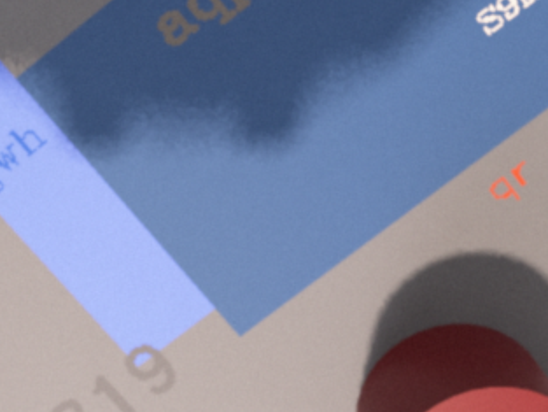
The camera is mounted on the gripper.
(1) Can you tell how far the point at (49, 74) is from the camera?
Solution: Close to 20.5 cm.
(2) Can you tell how far the point at (161, 160) is from the camera?
Solution: Close to 21.2 cm.
(3) Can you tell how far the point at (295, 402) is from the camera?
Solution: Close to 23.2 cm.
(4) Can you tell how far the point at (282, 158) is from the camera?
Solution: Close to 21.5 cm.
(5) Can you tell how far the point at (538, 332) is from the camera?
Solution: Close to 23.2 cm.
(6) Can you tell how far the point at (419, 335) is from the camera?
Solution: Close to 22.8 cm.
